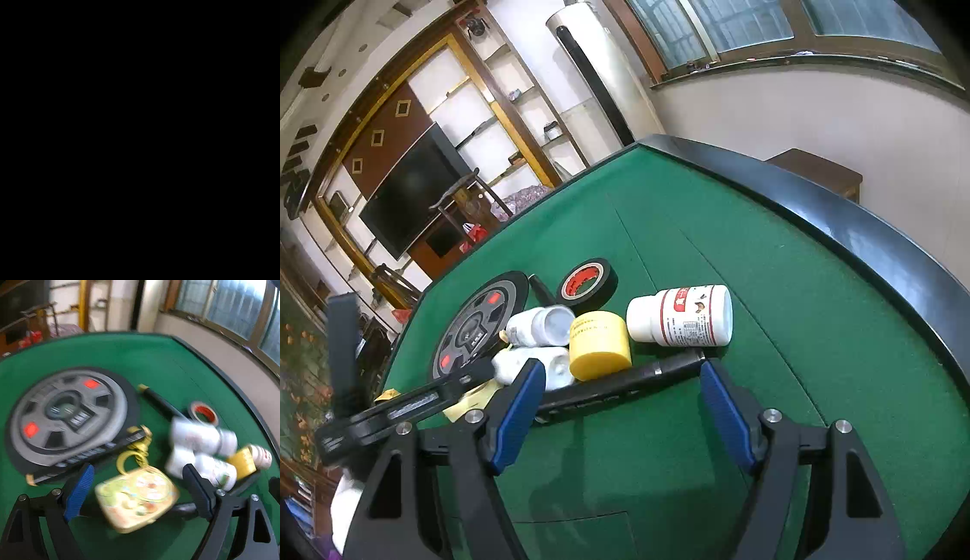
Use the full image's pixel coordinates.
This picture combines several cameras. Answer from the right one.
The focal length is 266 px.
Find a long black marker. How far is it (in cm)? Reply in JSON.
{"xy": [617, 388], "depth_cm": 15.0}
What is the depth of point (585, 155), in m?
2.062
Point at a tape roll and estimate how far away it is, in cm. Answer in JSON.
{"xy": [588, 282], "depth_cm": 25.1}
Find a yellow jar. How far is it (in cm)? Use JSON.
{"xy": [600, 340], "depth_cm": 15.8}
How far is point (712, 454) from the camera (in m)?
0.113
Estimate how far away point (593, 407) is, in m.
0.167
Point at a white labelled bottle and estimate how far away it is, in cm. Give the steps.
Location: (681, 317)
Edges: (678, 287), (680, 347)
Apparent size = sqrt((680 - 678)^2 + (347 - 287)^2) = 60 px
True size: about 3.5 cm
Depth = focal length * true size / apparent size = 266 * 3.5 / 60 = 15.5 cm
